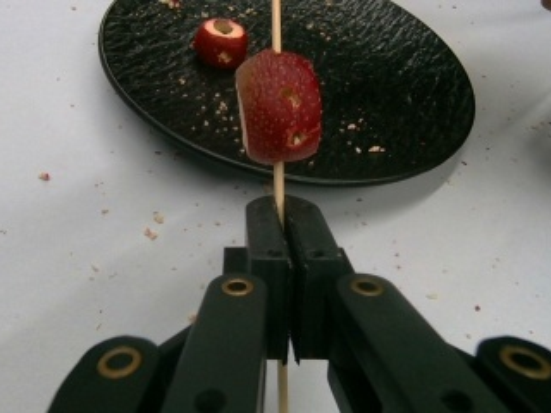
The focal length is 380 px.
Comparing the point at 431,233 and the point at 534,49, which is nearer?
the point at 431,233

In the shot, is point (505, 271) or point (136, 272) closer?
point (136, 272)

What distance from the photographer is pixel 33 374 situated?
0.110 meters

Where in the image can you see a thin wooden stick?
(274,26)

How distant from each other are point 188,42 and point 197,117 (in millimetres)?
74

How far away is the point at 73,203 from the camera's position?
14.8 cm

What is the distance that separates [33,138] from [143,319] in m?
0.103

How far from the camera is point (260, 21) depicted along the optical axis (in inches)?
9.71

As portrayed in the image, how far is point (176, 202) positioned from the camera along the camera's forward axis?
15.9 centimetres

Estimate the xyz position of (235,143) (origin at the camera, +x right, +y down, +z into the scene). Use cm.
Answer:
(-1.8, -2.7, 16.3)

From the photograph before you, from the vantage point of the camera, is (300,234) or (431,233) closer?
(300,234)

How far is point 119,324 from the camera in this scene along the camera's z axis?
125 mm

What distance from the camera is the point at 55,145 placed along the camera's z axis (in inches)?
6.44

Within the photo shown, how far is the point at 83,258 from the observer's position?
0.135 metres

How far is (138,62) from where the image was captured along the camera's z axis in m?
0.183

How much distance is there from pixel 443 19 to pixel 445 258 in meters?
0.247

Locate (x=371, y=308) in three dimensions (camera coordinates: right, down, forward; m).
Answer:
(0.016, 0.017, 0.065)

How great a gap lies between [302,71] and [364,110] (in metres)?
0.137
